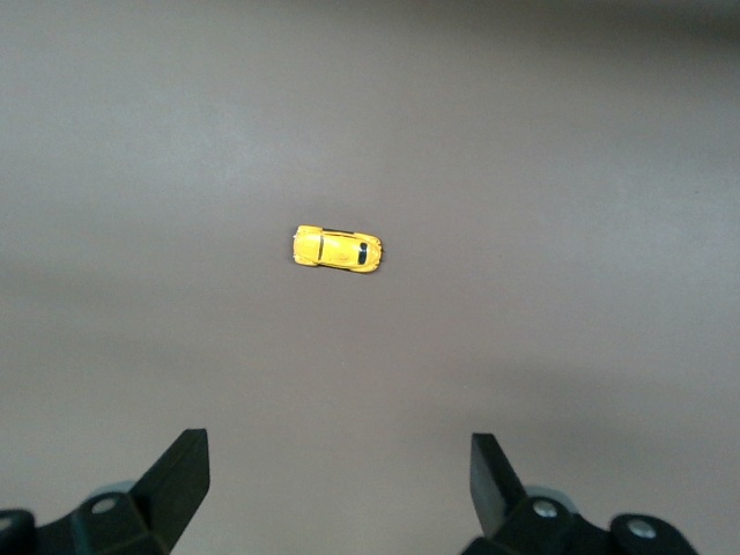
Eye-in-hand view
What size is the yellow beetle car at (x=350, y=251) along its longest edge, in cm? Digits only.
10.5
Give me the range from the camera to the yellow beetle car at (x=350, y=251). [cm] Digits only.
52.8
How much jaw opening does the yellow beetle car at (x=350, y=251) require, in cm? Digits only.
4.7
